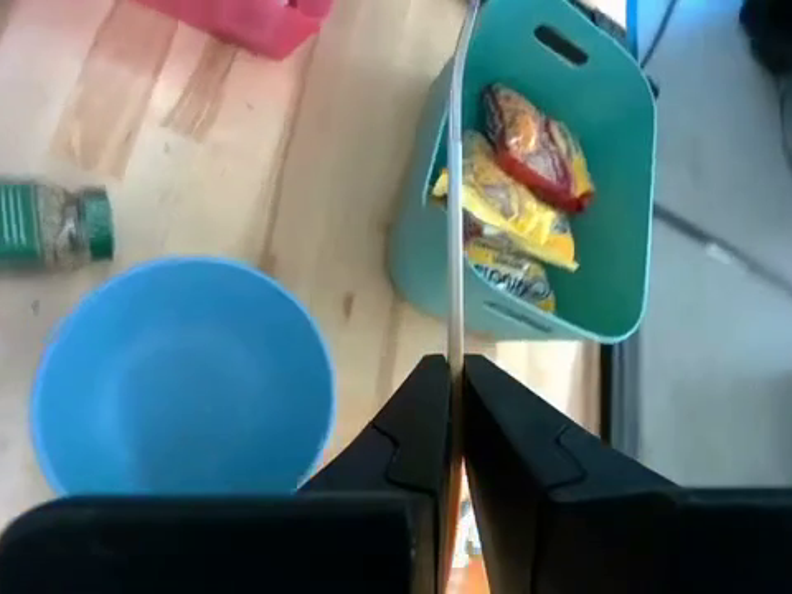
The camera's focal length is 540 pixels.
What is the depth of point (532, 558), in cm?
6.5
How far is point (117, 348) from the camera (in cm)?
30.8
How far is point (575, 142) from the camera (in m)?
0.508
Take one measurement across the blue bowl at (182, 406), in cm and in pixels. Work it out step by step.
Physical span ≈ 14.7 cm
Opposite edges: (37, 376), (332, 376)
Span in pixels = 332 − 37 = 295 px
